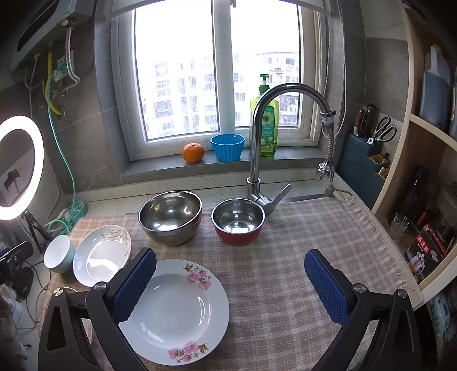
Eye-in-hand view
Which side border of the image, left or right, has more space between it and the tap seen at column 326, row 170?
Left.
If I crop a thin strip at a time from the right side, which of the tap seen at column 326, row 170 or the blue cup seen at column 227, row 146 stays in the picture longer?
The blue cup.
